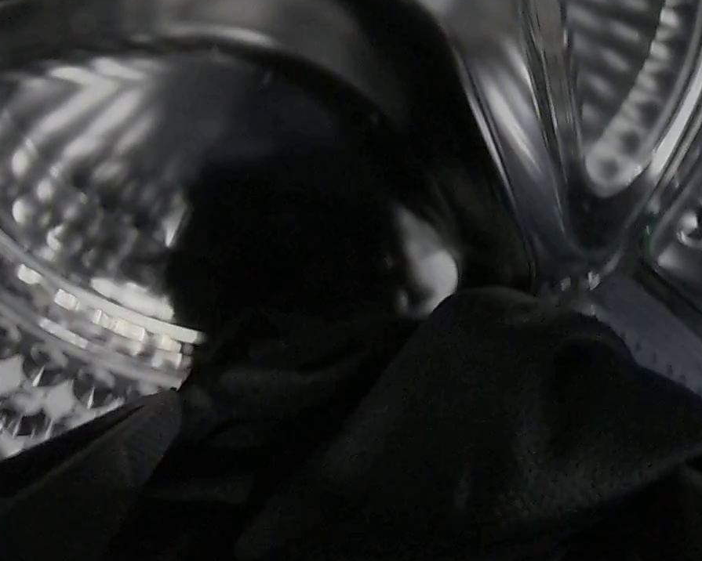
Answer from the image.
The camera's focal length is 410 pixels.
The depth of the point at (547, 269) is 23 centimeters.
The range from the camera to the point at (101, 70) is 13 centimeters.
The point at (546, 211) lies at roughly 20 centimeters from the camera.
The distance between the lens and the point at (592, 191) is 22 centimeters.
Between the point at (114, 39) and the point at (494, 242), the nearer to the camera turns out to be the point at (114, 39).
